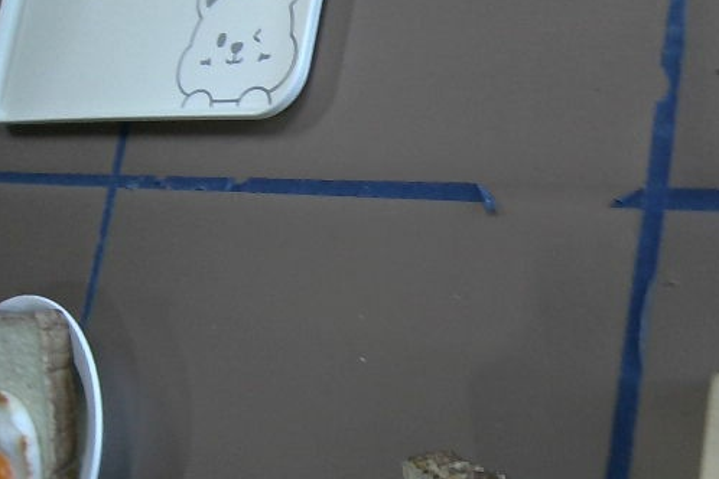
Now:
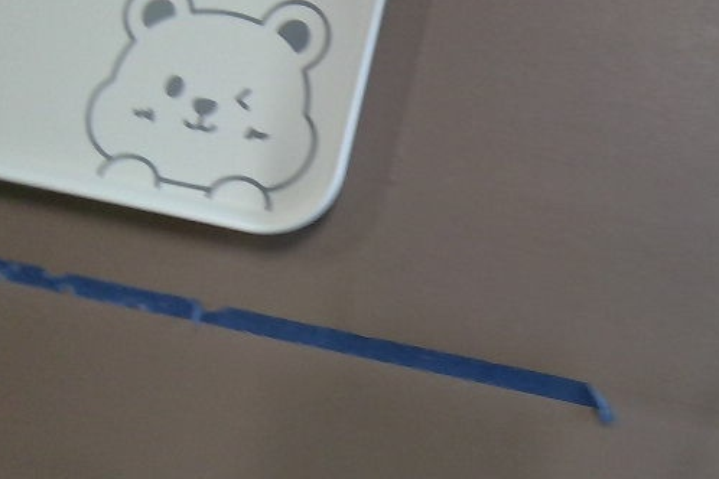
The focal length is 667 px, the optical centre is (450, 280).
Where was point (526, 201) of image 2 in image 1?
[431, 55]
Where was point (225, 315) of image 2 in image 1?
[248, 183]
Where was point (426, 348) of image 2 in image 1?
[367, 180]
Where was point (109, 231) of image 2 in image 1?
[187, 144]
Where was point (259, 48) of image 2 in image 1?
[266, 0]
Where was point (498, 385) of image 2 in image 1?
[415, 198]
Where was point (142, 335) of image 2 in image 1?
[203, 207]
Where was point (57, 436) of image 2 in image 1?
[158, 283]
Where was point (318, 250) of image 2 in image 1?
[300, 126]
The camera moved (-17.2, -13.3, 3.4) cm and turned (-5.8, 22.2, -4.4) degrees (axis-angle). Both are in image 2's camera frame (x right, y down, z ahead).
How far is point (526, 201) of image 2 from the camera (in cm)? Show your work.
Same point in image 1: (431, 55)
Lens distortion: small
With the camera's turn undone = (431, 55) rotated by (5.8, -22.2, 4.4) degrees = (172, -60)
Disparity in x = 172 - 526 = -354 px
Pixels from centre = 172 - 450 = -278 px
Depth = (focal length * move right - pixels from centre * move ahead) / disparity = (667 * (-17.2) - (-278) * 3.4) / (-354) = (-11472.4 - (-945.2)) / (-354) = -10527.2 / (-354) = 29.7 cm
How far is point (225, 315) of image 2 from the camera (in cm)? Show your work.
Same point in image 1: (248, 183)
Lens distortion: small
With the camera's turn undone = (248, 183) rotated by (5.8, -22.2, 4.4) degrees = (-87, 50)
Disparity in x = -87 - 225 = -312 px
Pixels from centre = -87 - 450 = -537 px
Depth = (focal length * move right - pixels from centre * move ahead) / disparity = (667 * (-17.2) - (-537) * 3.4) / (-312) = (-11472.4 - (-1825.8)) / (-312) = -9646.6 / (-312) = 30.9 cm
